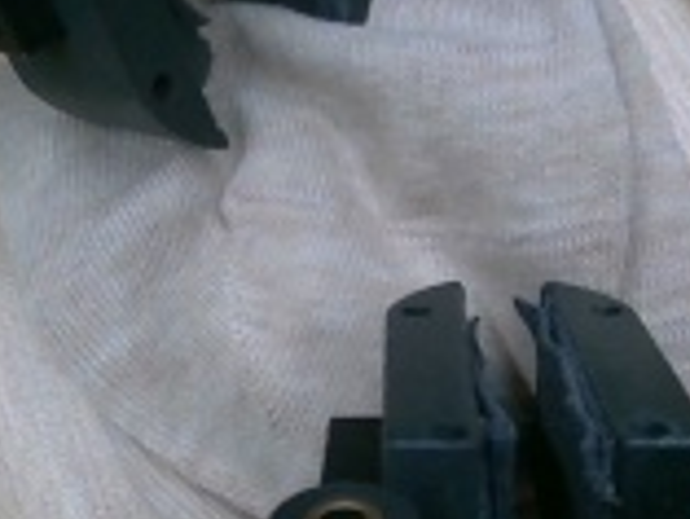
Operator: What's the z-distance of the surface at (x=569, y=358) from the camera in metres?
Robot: 0.079
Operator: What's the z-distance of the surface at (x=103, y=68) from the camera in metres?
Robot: 0.107
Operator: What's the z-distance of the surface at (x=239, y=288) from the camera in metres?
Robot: 0.125
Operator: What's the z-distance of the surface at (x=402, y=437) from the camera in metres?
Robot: 0.067
